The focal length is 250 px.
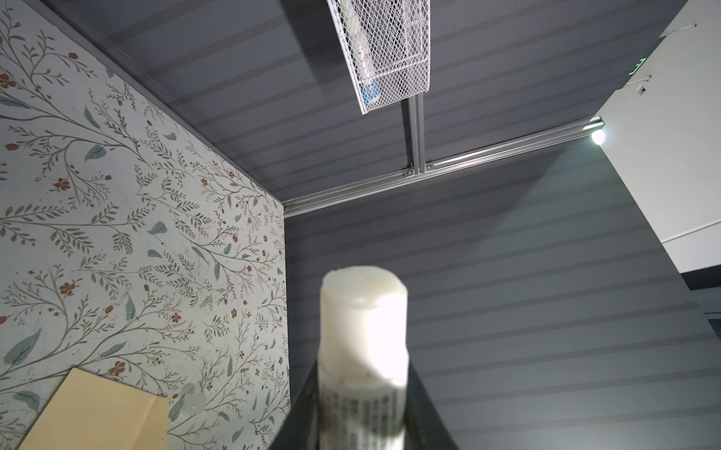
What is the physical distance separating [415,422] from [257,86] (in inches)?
21.57

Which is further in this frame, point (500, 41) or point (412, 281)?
point (412, 281)

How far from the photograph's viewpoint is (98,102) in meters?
0.352

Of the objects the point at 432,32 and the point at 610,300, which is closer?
the point at 432,32

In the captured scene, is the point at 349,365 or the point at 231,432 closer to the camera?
the point at 349,365

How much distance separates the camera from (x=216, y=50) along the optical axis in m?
0.412

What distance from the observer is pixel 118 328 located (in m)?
0.319

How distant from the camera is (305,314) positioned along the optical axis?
2.431 ft

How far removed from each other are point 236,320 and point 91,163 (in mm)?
332

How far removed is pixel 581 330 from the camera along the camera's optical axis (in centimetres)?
55.9

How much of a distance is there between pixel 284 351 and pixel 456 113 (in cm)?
70.4

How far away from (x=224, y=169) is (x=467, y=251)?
2.085 ft

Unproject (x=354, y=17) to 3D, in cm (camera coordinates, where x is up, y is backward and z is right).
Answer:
(25.0, -32.3, -0.8)

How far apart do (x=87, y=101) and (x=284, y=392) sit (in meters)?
0.632

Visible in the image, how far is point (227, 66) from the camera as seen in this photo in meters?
0.437

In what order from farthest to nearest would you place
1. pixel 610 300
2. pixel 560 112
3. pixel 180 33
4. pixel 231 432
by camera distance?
pixel 560 112 → pixel 610 300 → pixel 231 432 → pixel 180 33

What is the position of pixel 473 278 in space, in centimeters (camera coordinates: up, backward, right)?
(-12.8, -65.4, 29.1)

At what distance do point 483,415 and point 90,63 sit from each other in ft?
2.988

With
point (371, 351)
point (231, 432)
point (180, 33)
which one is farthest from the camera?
point (231, 432)

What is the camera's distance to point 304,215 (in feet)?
2.812

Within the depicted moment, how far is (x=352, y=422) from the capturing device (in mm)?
66

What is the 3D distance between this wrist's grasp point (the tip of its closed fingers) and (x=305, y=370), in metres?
0.690

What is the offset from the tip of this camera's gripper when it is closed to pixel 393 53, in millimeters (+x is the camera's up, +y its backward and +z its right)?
(274, -256, 46)

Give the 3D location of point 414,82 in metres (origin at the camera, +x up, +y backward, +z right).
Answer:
(0.194, -0.367, 0.078)

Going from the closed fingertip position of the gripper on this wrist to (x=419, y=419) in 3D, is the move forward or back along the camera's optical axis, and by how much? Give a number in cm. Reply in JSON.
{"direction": "back", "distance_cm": 2.9}

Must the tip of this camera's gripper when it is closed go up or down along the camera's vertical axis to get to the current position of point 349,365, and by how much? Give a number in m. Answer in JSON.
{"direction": "up", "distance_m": 0.017}

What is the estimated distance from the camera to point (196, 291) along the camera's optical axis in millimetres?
440
